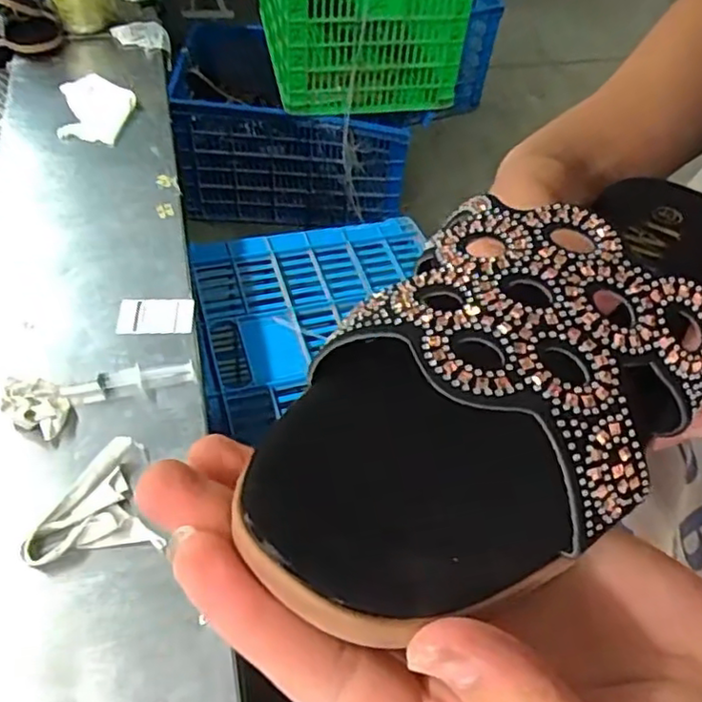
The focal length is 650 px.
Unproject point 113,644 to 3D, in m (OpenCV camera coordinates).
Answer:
(-0.187, 0.231, 0.510)

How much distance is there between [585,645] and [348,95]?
175.4 cm

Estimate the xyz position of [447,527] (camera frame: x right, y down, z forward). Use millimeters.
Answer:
(23, 43, 156)

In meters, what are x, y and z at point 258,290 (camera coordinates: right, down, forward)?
(-0.131, -0.087, 0.925)

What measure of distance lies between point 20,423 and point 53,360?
8.2 centimetres

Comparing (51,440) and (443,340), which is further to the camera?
(51,440)

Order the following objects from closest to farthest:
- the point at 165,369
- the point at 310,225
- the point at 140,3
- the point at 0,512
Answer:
the point at 0,512
the point at 165,369
the point at 140,3
the point at 310,225

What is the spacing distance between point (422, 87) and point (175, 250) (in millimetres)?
1174

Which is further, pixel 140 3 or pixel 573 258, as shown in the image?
pixel 140 3

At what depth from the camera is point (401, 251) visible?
1009 mm

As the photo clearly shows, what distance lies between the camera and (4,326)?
0.709m

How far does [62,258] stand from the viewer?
0.787 metres

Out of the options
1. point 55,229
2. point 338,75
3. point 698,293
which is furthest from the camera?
point 338,75

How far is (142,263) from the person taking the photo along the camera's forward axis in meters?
0.793

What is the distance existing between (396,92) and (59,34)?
0.887 metres

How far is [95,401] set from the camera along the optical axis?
663mm

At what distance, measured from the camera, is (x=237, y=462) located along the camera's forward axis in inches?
7.07

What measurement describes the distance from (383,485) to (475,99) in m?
2.657

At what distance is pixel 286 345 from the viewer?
0.860 meters

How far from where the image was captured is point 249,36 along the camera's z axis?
2.201 m

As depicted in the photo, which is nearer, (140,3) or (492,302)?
(492,302)

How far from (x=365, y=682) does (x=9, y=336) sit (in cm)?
66.9

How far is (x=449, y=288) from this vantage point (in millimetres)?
180
